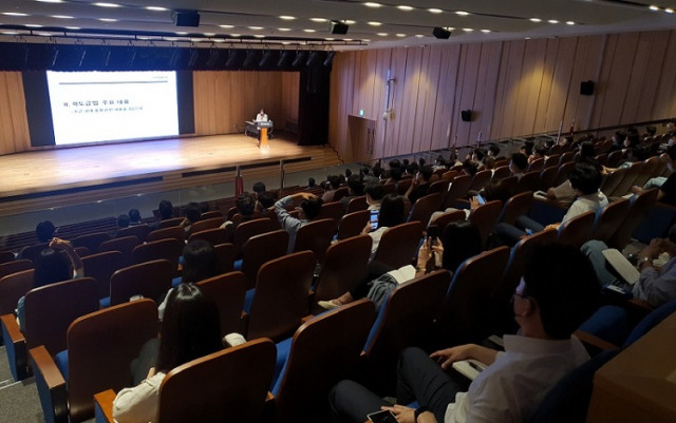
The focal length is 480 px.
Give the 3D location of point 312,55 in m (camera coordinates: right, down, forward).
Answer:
(-0.78, -4.74, 14.60)

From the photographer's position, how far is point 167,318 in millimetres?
1880

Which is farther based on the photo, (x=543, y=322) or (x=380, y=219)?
(x=380, y=219)

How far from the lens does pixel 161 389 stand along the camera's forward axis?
1.62 meters

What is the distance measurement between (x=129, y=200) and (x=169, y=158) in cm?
580

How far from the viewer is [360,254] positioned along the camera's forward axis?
3422 millimetres

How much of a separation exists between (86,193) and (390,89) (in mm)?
8805

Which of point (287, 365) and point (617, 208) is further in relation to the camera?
point (617, 208)

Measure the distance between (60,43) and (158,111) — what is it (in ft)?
16.8

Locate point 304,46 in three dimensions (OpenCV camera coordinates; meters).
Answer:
(-1.00, -4.94, 14.44)

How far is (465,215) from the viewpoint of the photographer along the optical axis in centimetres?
417

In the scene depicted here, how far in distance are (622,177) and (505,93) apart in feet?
21.7

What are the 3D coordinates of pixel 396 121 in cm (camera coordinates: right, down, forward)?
(178, -272, 1460)

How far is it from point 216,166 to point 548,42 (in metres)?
8.68

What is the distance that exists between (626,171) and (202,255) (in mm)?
4809

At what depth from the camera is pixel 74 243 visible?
5562 mm

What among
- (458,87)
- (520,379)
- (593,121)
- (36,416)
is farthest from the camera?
(458,87)

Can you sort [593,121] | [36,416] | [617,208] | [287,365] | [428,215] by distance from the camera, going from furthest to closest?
[593,121] > [428,215] > [617,208] > [36,416] > [287,365]

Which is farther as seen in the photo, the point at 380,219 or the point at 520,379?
the point at 380,219

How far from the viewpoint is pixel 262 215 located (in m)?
5.88

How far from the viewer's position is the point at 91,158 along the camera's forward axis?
43.4 ft

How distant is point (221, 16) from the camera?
7.22 m

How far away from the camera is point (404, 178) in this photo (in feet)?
25.2
